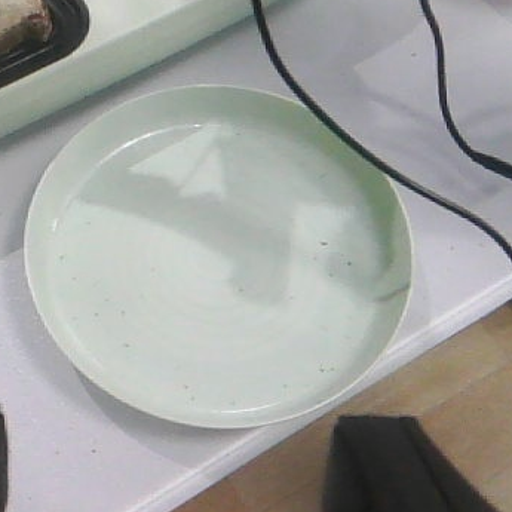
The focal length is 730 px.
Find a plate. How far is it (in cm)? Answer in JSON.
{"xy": [218, 257], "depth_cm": 36.0}
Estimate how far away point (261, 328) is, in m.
0.344
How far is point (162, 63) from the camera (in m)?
0.414
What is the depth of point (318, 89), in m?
0.414
